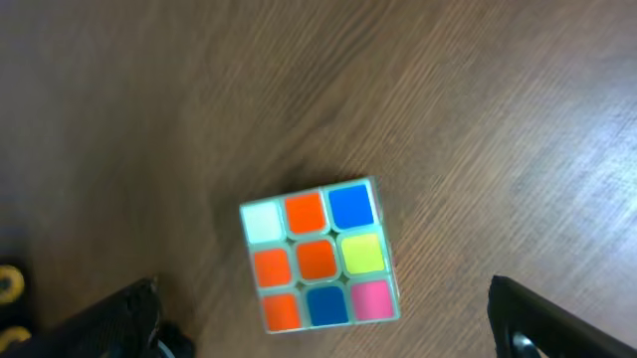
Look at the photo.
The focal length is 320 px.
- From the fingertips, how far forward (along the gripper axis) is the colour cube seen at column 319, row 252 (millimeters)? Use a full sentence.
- Only counting the approach direction, the colour cube seen at column 319, row 252 is forward of the fingertip plane by 32 millimeters.
